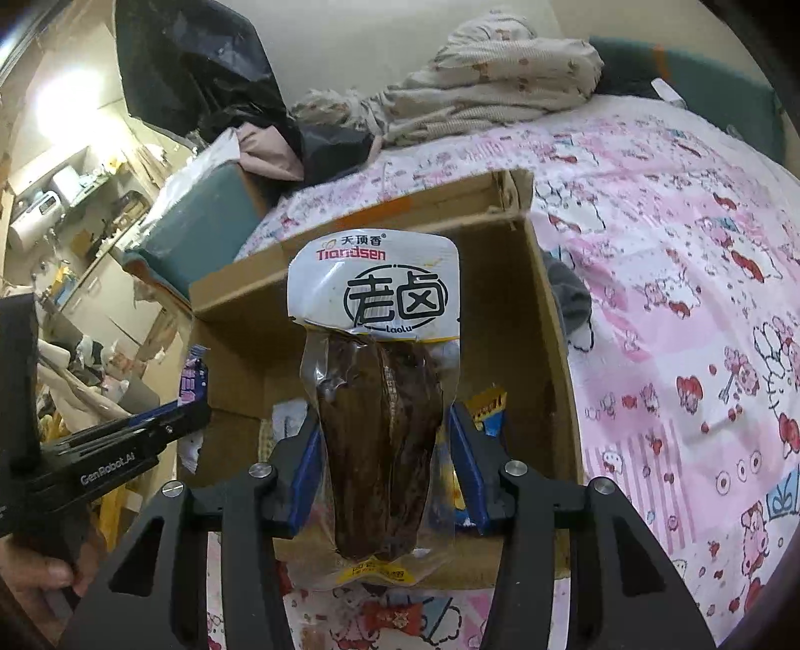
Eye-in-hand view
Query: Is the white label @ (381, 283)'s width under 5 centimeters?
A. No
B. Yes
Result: B.
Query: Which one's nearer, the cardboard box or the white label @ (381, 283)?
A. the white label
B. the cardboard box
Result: A.
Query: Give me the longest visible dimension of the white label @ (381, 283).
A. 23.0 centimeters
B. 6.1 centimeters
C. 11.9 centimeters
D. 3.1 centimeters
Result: B.
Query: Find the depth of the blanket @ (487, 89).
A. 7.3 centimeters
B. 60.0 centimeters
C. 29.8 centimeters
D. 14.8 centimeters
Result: B.
